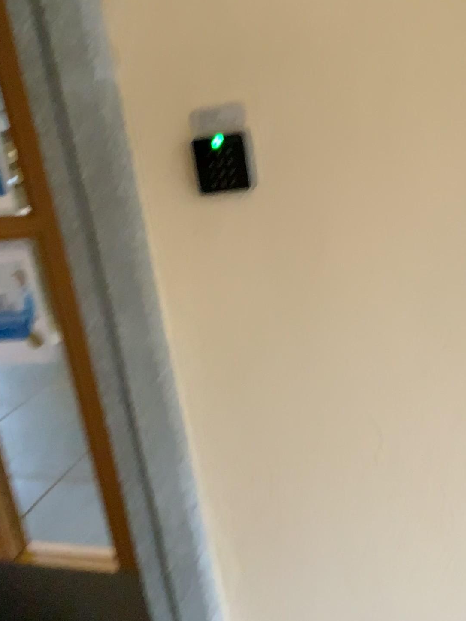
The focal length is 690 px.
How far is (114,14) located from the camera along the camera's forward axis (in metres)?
1.00

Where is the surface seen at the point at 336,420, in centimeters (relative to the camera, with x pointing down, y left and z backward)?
(17, -16, -110)

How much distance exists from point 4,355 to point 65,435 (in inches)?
65.7

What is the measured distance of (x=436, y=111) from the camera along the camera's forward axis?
35.8 inches

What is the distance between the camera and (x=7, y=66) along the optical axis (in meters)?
1.12

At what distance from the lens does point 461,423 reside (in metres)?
1.04

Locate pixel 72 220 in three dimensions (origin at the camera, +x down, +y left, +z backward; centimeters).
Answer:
(-14, 26, -109)

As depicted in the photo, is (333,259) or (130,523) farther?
(130,523)

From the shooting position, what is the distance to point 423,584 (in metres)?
1.15

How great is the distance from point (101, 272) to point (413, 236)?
1.59 feet

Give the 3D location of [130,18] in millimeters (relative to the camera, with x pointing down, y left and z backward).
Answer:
(-429, 151, -992)

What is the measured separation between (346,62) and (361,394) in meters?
0.49

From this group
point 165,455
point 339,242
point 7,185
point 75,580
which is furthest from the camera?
point 75,580

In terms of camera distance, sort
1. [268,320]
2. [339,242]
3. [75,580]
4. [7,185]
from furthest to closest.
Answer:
[75,580], [7,185], [268,320], [339,242]

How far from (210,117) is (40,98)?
269 millimetres

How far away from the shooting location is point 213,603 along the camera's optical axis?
4.20ft

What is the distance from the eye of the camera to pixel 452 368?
3.33 ft

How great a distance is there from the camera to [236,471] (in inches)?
46.8

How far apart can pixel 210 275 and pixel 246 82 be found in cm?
30

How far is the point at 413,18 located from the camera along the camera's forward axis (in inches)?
34.7

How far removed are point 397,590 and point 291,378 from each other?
40 centimetres

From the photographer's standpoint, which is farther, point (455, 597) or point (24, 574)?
point (24, 574)

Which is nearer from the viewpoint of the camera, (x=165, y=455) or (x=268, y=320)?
(x=268, y=320)
